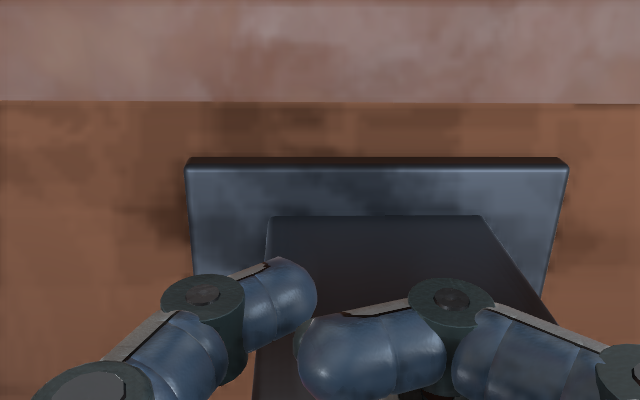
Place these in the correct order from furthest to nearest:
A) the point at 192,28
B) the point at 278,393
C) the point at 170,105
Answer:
the point at 170,105, the point at 192,28, the point at 278,393

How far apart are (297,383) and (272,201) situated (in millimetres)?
95

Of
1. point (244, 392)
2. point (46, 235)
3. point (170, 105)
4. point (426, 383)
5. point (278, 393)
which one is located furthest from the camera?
point (244, 392)

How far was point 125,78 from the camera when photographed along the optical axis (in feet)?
0.61

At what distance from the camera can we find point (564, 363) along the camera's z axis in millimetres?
72

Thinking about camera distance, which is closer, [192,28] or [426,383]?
[426,383]

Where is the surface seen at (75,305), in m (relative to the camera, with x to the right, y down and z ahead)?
(-0.111, 0.048, 0.246)

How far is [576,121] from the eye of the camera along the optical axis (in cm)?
21.9

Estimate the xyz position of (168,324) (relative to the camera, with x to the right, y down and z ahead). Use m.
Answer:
(-0.026, 0.021, 0.092)

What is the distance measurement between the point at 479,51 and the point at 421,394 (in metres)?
0.13

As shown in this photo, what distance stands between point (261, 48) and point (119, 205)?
0.09 meters

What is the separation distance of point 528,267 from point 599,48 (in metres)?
0.10

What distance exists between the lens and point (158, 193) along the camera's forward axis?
225mm

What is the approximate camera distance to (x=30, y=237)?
0.23 metres

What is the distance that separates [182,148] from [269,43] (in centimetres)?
6.1

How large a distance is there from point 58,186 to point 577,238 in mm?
225

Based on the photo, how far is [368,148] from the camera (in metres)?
0.22

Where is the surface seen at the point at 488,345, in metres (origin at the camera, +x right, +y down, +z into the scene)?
(0.024, 0.021, 0.077)

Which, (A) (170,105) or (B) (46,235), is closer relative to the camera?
(A) (170,105)

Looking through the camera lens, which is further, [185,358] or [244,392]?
[244,392]

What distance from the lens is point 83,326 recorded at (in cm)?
25.1

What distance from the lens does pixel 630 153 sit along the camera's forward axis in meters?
0.23

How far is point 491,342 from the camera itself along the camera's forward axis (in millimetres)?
77
